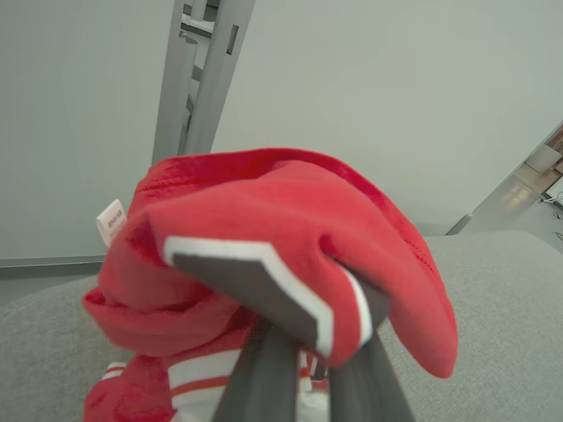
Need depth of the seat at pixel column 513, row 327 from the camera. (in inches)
It's 13.2 inches away.
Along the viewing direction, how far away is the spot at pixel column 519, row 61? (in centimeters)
It's 53.6 centimeters away.
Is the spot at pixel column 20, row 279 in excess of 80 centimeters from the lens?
Nope.
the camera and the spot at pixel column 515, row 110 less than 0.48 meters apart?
Nope.
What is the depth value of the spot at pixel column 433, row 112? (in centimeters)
Depth: 56.1 centimeters.
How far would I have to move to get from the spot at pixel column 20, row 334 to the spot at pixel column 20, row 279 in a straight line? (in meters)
That's roughly 0.442 meters.
